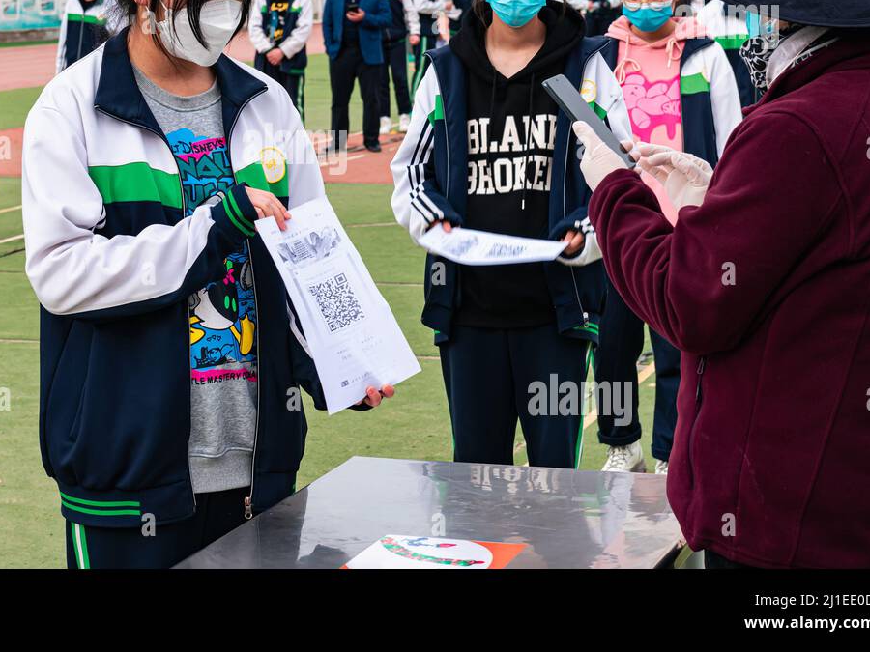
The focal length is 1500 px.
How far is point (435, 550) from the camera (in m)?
2.762
